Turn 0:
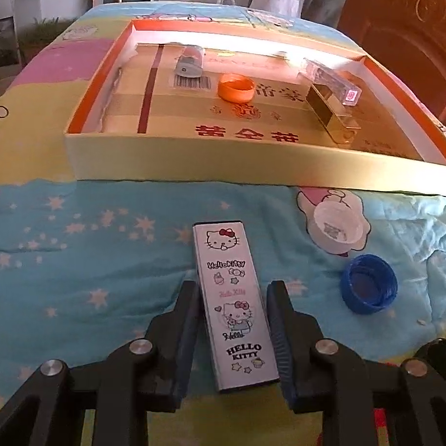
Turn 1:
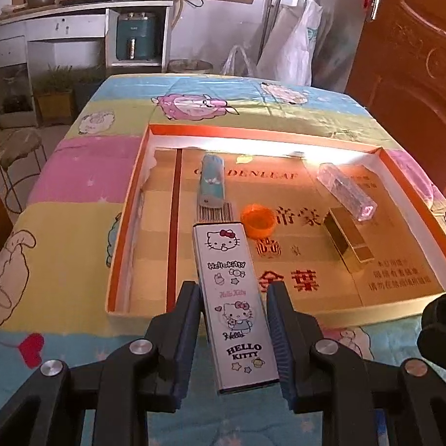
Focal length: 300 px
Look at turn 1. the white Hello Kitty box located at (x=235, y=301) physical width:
2 cm
